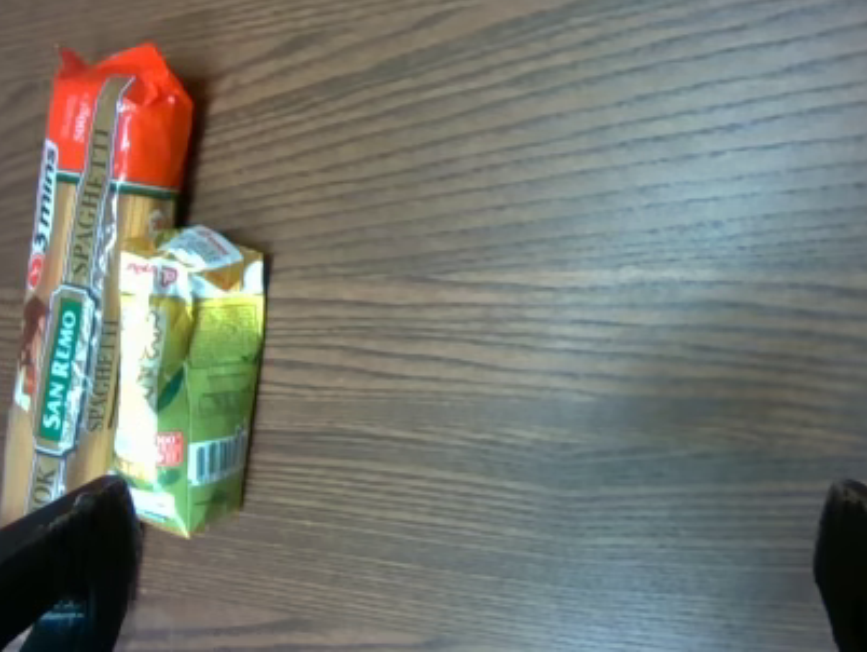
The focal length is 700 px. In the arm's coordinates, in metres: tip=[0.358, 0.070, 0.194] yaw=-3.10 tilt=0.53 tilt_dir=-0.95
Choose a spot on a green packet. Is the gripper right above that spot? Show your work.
Green packet: at (190, 277)
Going straight down, the gripper lands at: (627, 349)
Gap right in the picture ≈ -0.191 m
Gap up in the picture ≈ 0.029 m
Picture right, in the arm's axes = (cos(yaw), sin(yaw)) = (cos(-3.10), sin(-3.10)) = (-0.999, -0.042)
Picture up, in the arm's axes = (-sin(yaw), cos(yaw)) = (0.042, -0.999)
Move = gap right · picture right + gap up · picture up = -0.191 · (-0.999, -0.042) + 0.029 · (0.042, -0.999) = (0.192, -0.021) m
New position = tip + move = (0.358, 0.070) + (0.192, -0.021) = (0.550, 0.049) m
Distance to move = √(0.192² + (-0.021)²) = 0.193 m
Lined up (within 0.02 m)? 0.193 ≥ 0.02, so no
